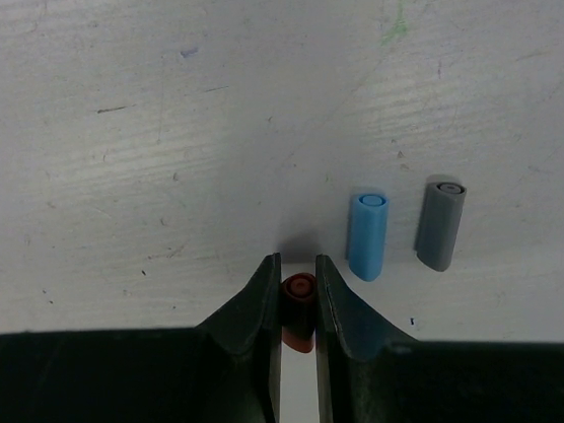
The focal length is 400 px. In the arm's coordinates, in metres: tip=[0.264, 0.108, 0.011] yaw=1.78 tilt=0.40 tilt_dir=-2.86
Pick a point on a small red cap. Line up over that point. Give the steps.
Small red cap: pixel (298, 296)
Where the gripper would land: (298, 249)
Error right in the image ≈ 0.001 m
Error up in the image ≈ -0.002 m
Image right, in the arm's axes = (cos(yaw), sin(yaw)) = (cos(1.78), sin(1.78)) = (-0.208, 0.978)
Image up, in the arm's axes = (-sin(yaw), cos(yaw)) = (-0.978, -0.208)
Move = error right * image right + error up * image up = 0.001 * (-0.208, 0.978) + (-0.002) * (-0.978, -0.208) = (0.002, 0.001) m
Target = tip + move = (0.264, 0.108) + (0.002, 0.001) = (0.266, 0.109) m
Distance to move = sqrt(0.002^2 + 0.001^2) = 0.002 m
Lined up before the move (within 0.02 m)? 0.002 < 0.02, so yes
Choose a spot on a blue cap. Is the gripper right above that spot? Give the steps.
Blue cap: pixel (366, 234)
Where the gripper would land: (298, 249)
Error right in the image ≈ 0.024 m
Error up in the image ≈ 0.010 m
Image right, in the arm's axes = (cos(yaw), sin(yaw)) = (cos(1.78), sin(1.78)) = (-0.208, 0.978)
Image up, in the arm's axes = (-sin(yaw), cos(yaw)) = (-0.978, -0.208)
Move = error right * image right + error up * image up = 0.024 * (-0.208, 0.978) + 0.010 * (-0.978, -0.208) = (-0.015, 0.021) m
Target = tip + move = (0.264, 0.108) + (-0.015, 0.021) = (0.249, 0.129) m
Distance to move = sqrt((-0.015)^2 + 0.021^2) = 0.026 m
Lined up (within 0.02 m)? 0.026 >= 0.02, so no
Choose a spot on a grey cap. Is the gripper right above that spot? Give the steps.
Grey cap: pixel (441, 223)
Where the gripper would land: (298, 249)
Error right in the image ≈ 0.049 m
Error up in the image ≈ 0.014 m
Image right, in the arm's axes = (cos(yaw), sin(yaw)) = (cos(1.78), sin(1.78)) = (-0.208, 0.978)
Image up, in the arm's axes = (-sin(yaw), cos(yaw)) = (-0.978, -0.208)
Move = error right * image right + error up * image up = 0.049 * (-0.208, 0.978) + 0.014 * (-0.978, -0.208) = (-0.024, 0.045) m
Target = tip + move = (0.264, 0.108) + (-0.024, 0.045) = (0.240, 0.153) m
Distance to move = sqrt((-0.024)^2 + 0.045^2) = 0.051 m
Lined up (within 0.02 m)? 0.051 >= 0.02, so no
